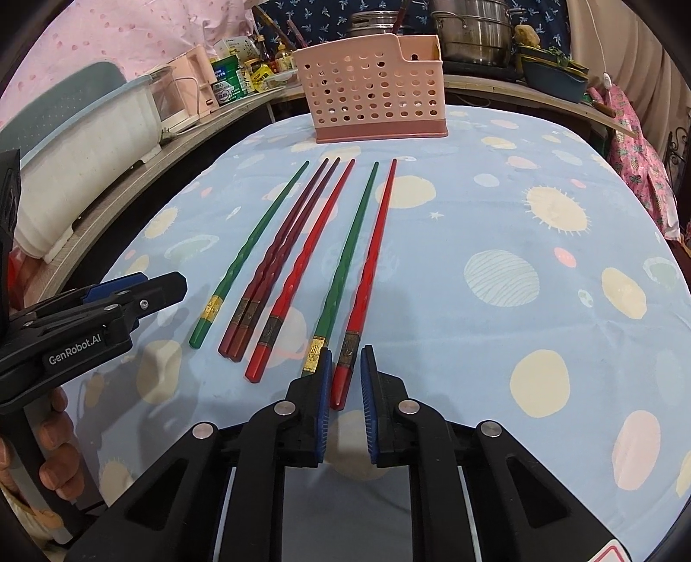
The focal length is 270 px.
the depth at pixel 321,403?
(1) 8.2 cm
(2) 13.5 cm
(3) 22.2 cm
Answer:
1
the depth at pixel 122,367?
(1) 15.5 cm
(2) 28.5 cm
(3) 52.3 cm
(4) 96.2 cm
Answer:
1
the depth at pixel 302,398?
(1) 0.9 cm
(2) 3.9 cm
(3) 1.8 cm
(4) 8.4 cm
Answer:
4
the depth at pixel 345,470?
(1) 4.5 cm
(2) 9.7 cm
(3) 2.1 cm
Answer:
2
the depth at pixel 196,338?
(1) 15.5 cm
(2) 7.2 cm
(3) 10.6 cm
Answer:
1
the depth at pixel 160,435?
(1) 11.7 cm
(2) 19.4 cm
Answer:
1
